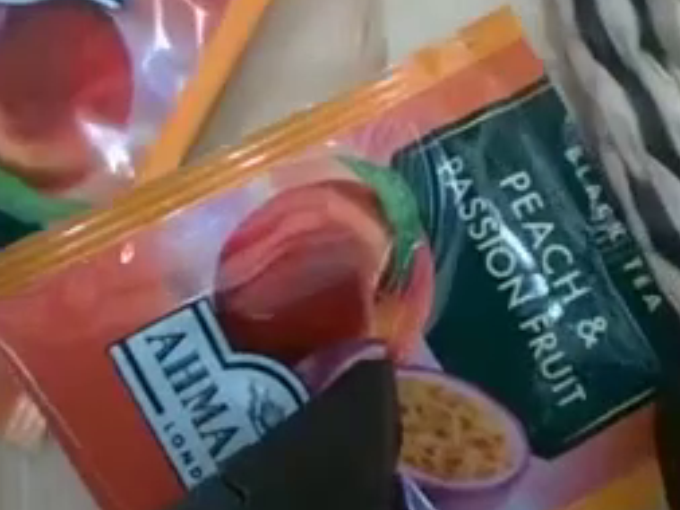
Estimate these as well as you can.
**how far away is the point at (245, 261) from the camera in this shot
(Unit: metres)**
Roughly 0.097 metres from the viewpoint.

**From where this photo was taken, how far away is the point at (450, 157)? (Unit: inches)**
Close to 3.9 inches.

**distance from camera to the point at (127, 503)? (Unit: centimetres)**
It's about 9.6 centimetres away.

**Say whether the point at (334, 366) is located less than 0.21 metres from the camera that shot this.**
yes

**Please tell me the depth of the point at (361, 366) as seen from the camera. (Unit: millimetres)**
Roughly 96 millimetres.

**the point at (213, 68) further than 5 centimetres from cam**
yes

